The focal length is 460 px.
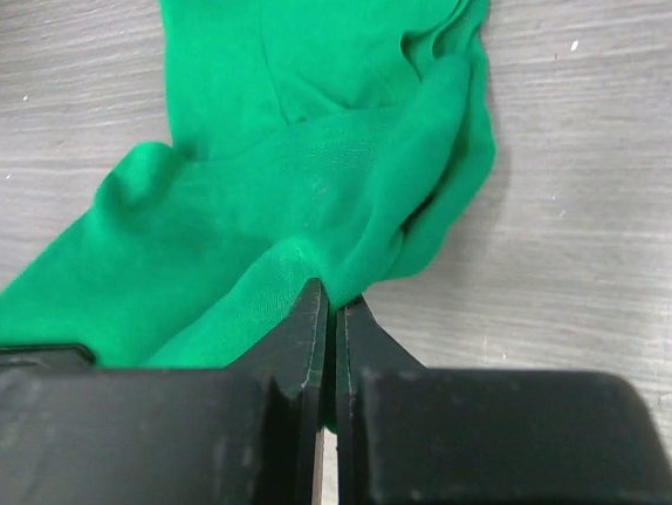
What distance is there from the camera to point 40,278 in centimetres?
21.2

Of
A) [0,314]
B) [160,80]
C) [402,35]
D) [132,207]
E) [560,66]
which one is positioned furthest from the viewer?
[160,80]

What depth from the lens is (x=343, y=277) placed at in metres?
0.14

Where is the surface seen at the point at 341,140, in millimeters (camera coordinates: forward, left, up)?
(247, -3, 61)

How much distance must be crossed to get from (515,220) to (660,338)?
8.2 centimetres

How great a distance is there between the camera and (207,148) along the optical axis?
0.29m

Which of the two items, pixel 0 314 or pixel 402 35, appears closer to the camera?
pixel 0 314

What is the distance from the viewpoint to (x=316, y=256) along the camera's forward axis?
151mm

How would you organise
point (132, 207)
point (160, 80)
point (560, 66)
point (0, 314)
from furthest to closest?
point (160, 80), point (132, 207), point (560, 66), point (0, 314)

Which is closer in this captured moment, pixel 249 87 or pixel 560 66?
pixel 560 66

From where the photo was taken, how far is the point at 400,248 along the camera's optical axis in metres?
0.23

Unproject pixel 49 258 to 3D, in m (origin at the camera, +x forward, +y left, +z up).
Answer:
(0.218, 0.136, -0.003)

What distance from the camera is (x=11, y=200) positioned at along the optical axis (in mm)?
412

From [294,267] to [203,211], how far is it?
144 mm

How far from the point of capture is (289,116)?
0.27 m

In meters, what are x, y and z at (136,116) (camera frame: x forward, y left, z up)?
(0.341, 0.149, 0.102)

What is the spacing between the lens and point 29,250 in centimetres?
40.3

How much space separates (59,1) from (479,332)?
0.42m

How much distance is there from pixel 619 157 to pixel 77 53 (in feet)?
1.29

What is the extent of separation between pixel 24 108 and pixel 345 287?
40.8 cm

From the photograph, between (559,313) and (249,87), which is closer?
(559,313)

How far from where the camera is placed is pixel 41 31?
38.6cm
